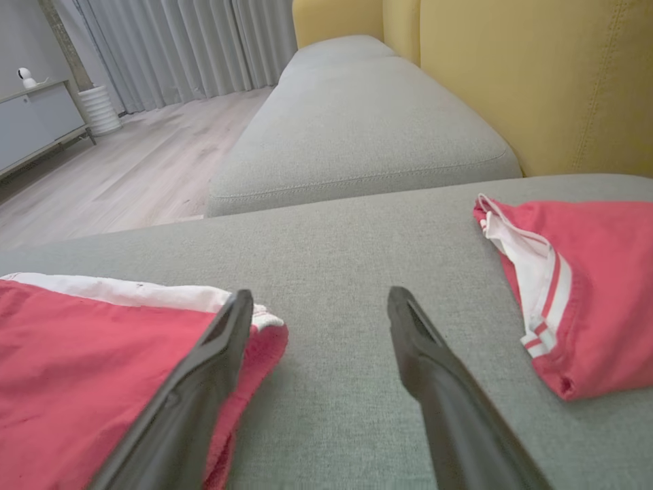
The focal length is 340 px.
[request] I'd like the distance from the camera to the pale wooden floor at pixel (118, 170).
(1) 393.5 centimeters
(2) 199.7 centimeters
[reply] (2)
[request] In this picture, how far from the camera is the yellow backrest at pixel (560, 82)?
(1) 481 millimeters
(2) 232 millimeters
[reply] (1)
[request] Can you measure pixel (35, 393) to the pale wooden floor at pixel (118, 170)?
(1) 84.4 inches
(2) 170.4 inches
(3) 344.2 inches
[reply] (1)
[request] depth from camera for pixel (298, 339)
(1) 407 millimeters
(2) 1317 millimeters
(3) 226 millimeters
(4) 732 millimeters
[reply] (3)
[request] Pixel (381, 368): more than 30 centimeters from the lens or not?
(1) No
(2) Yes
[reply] (1)
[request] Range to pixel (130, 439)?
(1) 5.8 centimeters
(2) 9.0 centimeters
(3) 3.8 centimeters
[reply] (1)
